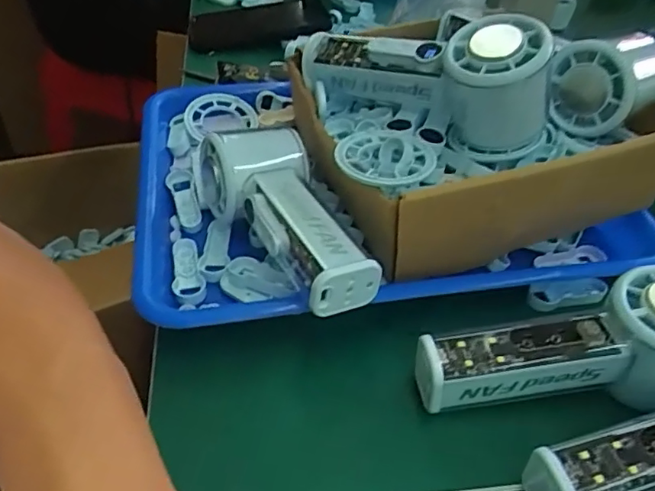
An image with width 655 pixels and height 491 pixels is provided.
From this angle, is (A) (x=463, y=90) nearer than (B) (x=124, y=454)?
No

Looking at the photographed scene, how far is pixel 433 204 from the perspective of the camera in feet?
0.995

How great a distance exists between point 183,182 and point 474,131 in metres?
0.202

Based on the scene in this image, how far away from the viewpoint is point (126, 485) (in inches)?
7.66

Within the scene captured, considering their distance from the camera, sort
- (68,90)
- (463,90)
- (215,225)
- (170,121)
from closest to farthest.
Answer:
(463,90) → (215,225) → (170,121) → (68,90)

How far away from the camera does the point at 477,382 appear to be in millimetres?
276

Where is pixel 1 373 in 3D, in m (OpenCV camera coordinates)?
(-0.122, 0.048, 0.212)

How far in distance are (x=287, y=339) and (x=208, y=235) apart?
107 mm

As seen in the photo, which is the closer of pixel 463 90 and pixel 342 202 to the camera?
pixel 463 90

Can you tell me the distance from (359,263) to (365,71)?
135 mm

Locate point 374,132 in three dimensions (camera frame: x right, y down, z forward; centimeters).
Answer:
(2.8, -6.8, 34.0)

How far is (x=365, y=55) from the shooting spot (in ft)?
1.173

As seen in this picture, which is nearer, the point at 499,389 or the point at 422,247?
the point at 499,389

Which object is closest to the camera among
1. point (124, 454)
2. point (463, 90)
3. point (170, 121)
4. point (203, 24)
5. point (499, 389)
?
point (124, 454)

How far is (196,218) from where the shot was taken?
0.384m

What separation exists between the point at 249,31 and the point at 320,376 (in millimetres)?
440

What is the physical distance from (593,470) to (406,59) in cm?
23.8

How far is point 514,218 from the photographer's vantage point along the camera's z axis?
0.331m

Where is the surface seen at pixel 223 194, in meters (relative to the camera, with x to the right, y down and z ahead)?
(-0.065, -0.032, 0.352)

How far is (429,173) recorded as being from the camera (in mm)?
318

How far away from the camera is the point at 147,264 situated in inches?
13.01

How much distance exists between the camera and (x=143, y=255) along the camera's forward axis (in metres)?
0.334
